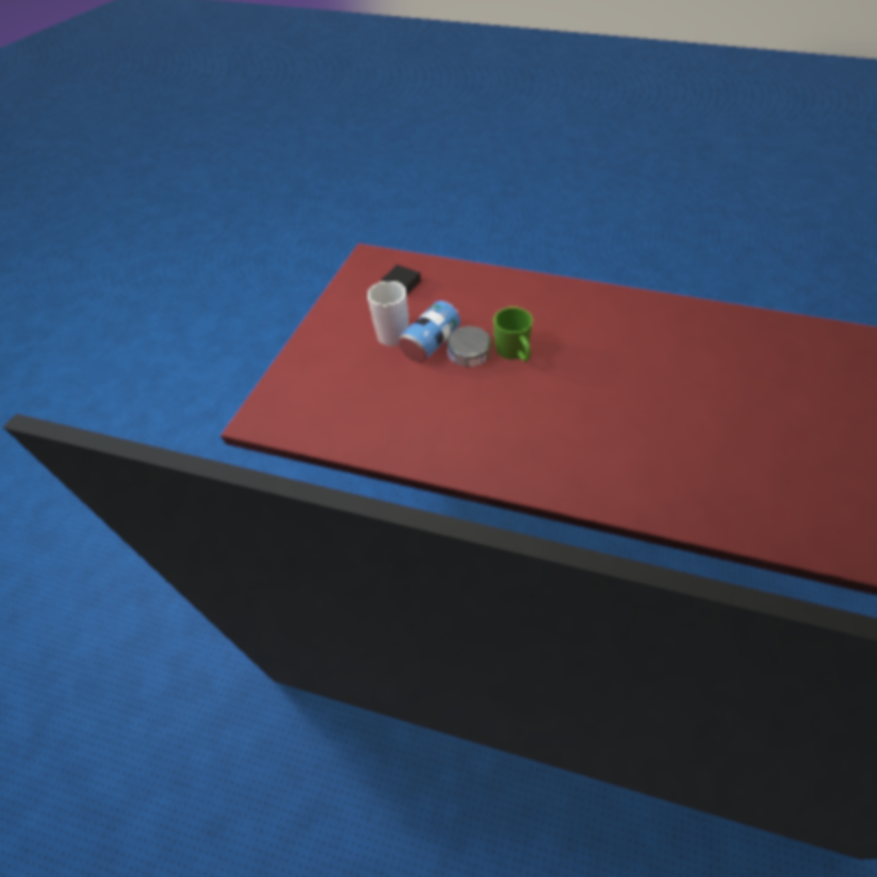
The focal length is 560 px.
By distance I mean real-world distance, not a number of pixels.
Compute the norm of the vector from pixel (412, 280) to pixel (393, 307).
0.19 meters.
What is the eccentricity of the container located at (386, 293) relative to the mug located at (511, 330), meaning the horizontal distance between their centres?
0.24 meters.
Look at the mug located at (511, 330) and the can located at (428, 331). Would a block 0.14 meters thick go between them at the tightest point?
No.
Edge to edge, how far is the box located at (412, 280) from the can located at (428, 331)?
0.10 meters.
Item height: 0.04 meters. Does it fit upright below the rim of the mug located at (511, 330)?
Yes.
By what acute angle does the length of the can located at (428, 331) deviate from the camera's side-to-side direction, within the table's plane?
55 degrees.
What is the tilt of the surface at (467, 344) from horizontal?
1 degree.
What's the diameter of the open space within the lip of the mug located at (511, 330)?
0.07 meters.
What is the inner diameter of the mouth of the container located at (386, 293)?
0.07 meters.
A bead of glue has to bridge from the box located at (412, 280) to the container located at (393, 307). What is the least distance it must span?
0.09 meters.
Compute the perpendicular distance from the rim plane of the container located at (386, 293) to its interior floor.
0.10 meters.
